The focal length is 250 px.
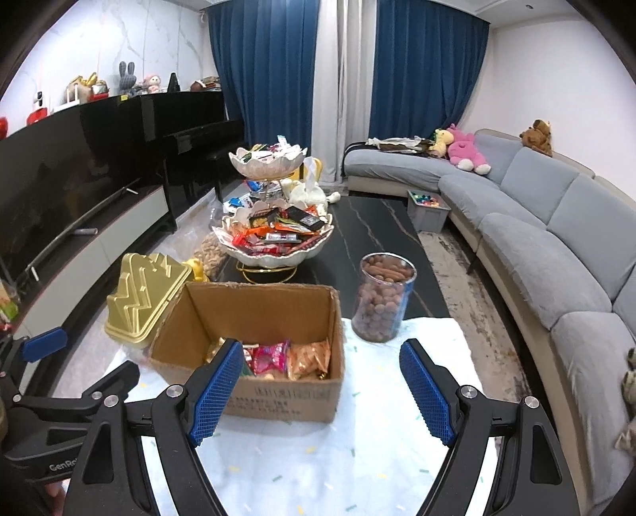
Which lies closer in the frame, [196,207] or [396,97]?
[196,207]

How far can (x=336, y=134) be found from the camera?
2.19 meters

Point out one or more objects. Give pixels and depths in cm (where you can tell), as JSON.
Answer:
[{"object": "two-tier shell-shaped stand", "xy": [274, 234], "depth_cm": 52.0}, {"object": "white cloth", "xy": [358, 457], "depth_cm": 27.6}, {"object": "grey sofa", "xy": [537, 238]}, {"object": "gold lid", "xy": [143, 302], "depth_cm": 33.5}, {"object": "open cardboard box", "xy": [278, 397], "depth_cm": 25.2}, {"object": "grey bin", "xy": [427, 214], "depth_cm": 155.4}]

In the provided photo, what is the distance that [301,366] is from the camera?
35.7 cm

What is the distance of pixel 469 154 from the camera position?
1728mm

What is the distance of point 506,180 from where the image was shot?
1.45m

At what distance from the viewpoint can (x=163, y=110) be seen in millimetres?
1278

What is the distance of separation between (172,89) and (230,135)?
791 millimetres

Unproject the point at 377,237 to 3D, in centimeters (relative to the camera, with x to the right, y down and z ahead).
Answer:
(17.7, -11.2, 76.1)

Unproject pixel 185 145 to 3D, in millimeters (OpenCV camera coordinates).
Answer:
(-958, -899, 1356)

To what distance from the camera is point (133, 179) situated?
1.30 metres

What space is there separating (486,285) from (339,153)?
1.89m

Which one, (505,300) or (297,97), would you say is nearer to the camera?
(505,300)

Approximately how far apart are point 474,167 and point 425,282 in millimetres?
1799

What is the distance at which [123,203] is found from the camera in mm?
1159

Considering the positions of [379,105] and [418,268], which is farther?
[379,105]

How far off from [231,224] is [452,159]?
84.37 inches

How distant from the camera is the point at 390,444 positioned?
0.29 metres
